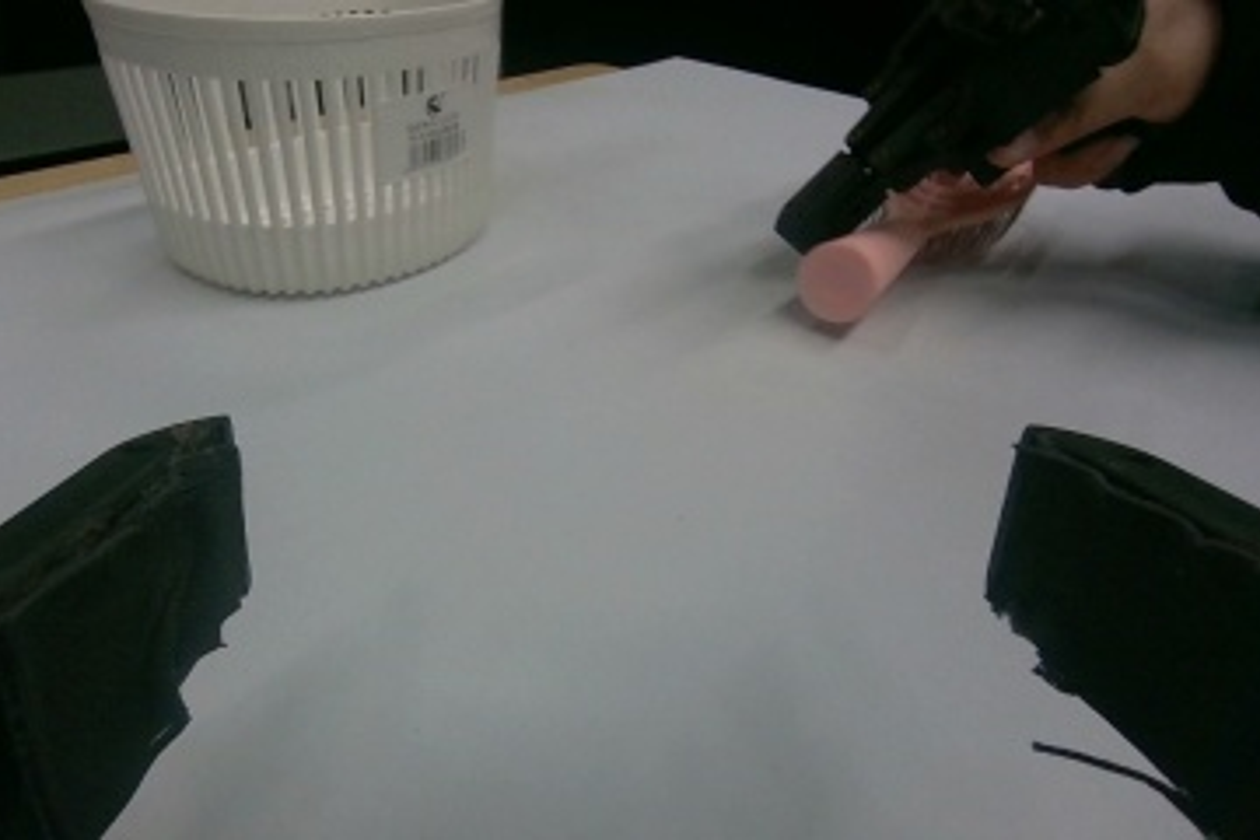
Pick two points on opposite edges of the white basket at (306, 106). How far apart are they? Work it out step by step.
Real span ≈ 13.7 cm
Edges: (134, 147), (491, 147)
Span in the image = 491 − 134 = 357 px
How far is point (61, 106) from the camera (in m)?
1.502
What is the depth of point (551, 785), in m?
0.150
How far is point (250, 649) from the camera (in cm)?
17.1
